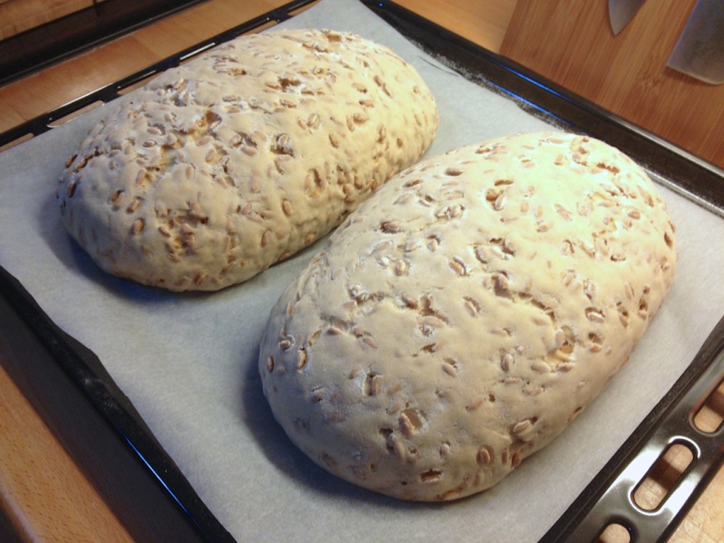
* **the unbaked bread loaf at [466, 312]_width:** 16.4 cm
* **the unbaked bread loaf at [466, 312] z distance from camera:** 50.5 cm
